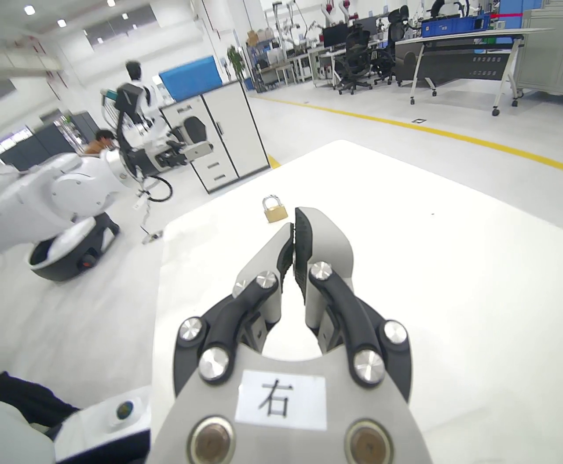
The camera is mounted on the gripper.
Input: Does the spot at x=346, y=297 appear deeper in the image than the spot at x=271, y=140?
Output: No.
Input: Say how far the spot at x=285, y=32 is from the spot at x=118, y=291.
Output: Around 5.85 meters, point to point.
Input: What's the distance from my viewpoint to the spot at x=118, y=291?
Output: The spot at x=118, y=291 sits about 1.59 meters away.
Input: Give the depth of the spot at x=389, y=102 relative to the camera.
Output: I'd estimate 2.96 meters.
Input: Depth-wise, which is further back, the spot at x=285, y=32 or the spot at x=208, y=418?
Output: Looks like the spot at x=285, y=32.
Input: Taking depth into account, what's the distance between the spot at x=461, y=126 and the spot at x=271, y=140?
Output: ~2.19 meters
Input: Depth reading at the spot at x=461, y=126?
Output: The depth is 1.89 meters.
